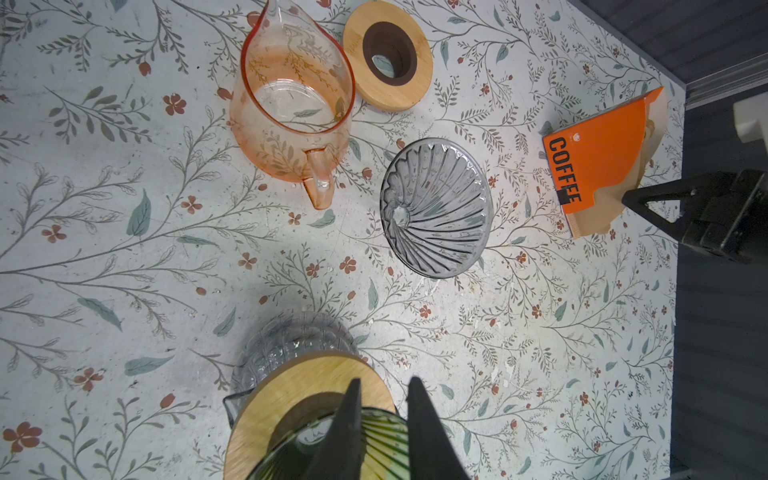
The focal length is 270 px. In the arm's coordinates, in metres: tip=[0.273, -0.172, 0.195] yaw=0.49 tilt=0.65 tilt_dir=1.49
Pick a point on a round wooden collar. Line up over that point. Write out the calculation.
Round wooden collar: at (321, 372)
Where the gripper would land: (310, 309)
Gap right in the image ≈ -0.008 m (measured parallel to the ground, though from here the point appears right of the landing spot)
Gap up in the image ≈ -0.019 m
Image right, in the arm's axes = (cos(yaw), sin(yaw)) = (cos(0.49), sin(0.49)) = (0.882, 0.471)
Image up, in the arm's axes = (-sin(yaw), cos(yaw)) = (-0.471, 0.882)
Move = gap right * image right + gap up * image up = -0.008 * (0.882, 0.471) + (-0.019) * (-0.471, 0.882) = (0.002, -0.021) m
Target = tip + move = (0.273, -0.172) + (0.002, -0.021) = (0.275, -0.193) m
Distance to move = sqrt(0.002^2 + (-0.021)^2) = 0.021 m
Lined up to begin with (within 0.02 m)? 0.021 >= 0.02, so no
